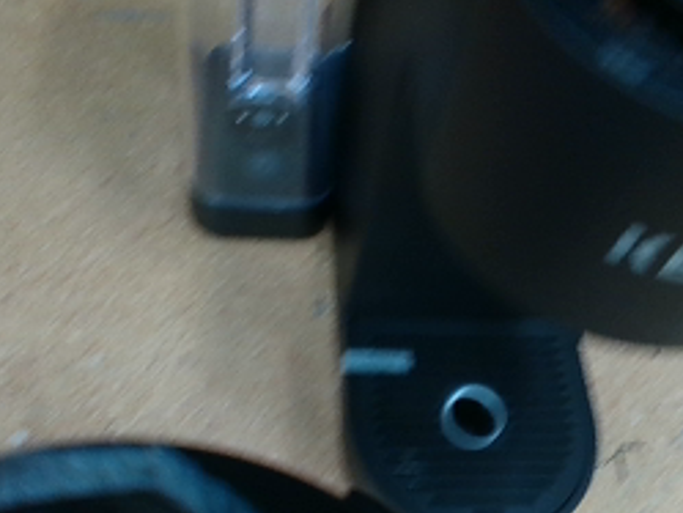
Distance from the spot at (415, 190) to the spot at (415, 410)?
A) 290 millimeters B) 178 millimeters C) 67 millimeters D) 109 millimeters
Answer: D)
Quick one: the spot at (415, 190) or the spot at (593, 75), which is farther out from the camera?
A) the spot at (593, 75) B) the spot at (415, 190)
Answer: B)
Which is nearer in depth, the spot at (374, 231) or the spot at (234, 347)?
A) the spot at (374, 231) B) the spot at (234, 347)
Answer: A)
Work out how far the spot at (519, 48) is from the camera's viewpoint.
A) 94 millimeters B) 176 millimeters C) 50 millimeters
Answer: B)
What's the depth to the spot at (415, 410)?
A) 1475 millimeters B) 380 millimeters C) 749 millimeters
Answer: B)
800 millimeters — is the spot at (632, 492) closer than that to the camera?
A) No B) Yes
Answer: B)
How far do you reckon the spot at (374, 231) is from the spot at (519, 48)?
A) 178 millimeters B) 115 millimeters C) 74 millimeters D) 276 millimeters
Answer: A)
